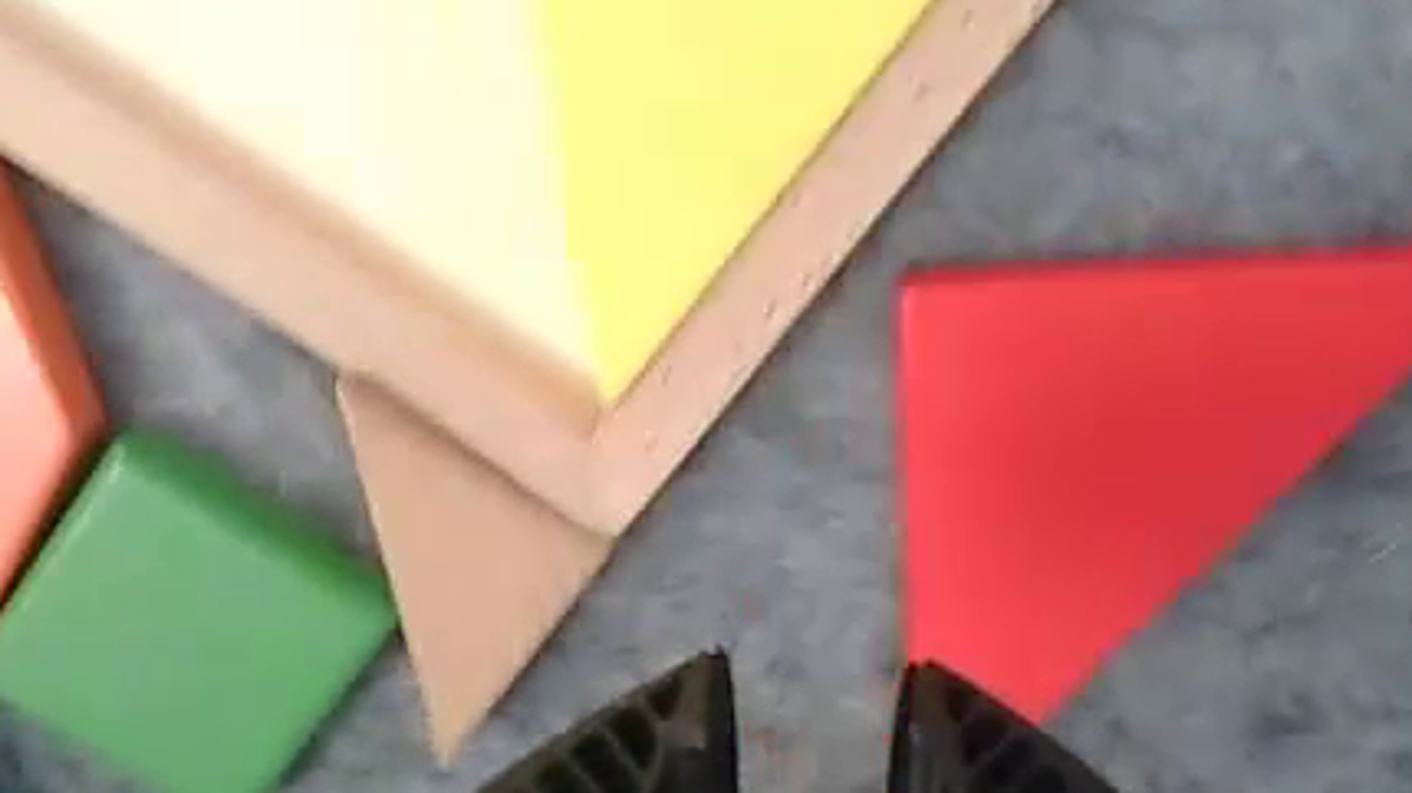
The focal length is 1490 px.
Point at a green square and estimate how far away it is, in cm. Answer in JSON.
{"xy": [182, 623], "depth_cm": 16.8}
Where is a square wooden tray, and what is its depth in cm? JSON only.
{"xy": [863, 143], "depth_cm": 15.3}
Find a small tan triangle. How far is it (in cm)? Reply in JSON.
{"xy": [452, 587], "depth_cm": 16.8}
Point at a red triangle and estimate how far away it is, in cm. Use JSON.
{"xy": [1127, 439], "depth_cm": 16.7}
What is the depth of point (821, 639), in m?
0.183
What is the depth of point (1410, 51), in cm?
15.9
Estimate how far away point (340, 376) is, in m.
0.160
